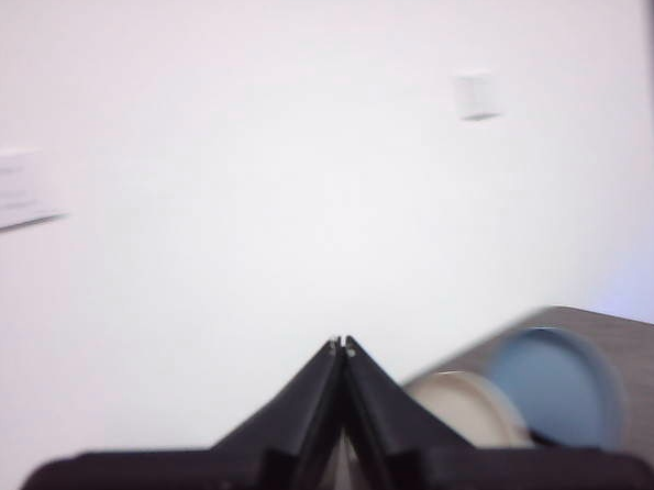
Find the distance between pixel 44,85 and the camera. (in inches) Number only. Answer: 26.5
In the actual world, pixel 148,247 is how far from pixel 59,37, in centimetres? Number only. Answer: 30.1
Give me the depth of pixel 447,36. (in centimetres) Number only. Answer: 99.1
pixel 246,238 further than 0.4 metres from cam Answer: Yes.
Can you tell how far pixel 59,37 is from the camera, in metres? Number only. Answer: 0.677
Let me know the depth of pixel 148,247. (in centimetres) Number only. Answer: 74.7
